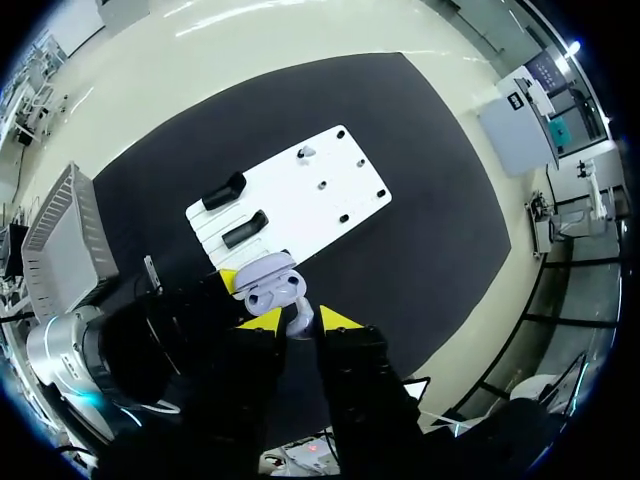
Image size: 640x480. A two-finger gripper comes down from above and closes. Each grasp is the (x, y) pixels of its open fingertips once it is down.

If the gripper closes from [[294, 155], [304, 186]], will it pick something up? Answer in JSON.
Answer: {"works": false, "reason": "slips"}

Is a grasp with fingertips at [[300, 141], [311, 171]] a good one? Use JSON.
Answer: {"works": true}

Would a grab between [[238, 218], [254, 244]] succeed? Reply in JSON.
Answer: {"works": true}

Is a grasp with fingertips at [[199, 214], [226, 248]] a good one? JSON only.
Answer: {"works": false, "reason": "finger_hits_object"}

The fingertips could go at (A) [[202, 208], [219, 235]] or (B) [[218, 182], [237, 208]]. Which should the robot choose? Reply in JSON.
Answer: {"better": "B", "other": "finger_hits_object"}

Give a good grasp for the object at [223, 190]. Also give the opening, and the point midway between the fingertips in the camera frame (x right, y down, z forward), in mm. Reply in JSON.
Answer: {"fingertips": [[219, 183], [234, 209]], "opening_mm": 48, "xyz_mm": [-115, -53, 282]}

